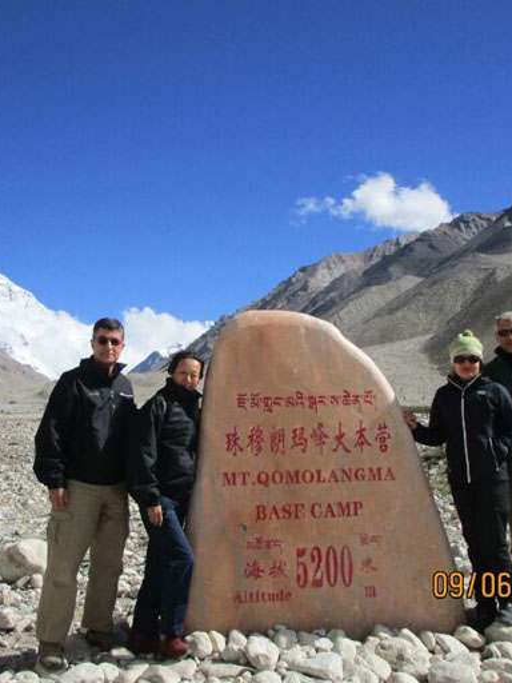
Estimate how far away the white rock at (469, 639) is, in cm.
535.9
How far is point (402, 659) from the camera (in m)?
5.023
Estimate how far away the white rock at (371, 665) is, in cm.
489.5
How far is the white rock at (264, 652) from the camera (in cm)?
493.0
